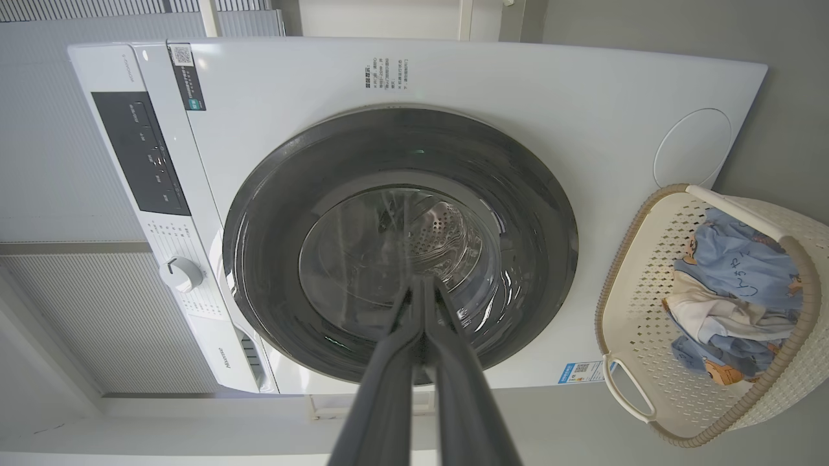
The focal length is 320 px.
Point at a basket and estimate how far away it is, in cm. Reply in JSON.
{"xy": [701, 408], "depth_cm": 39.3}
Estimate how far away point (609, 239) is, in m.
0.46
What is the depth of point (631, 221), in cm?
44.4
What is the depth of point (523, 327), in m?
0.49
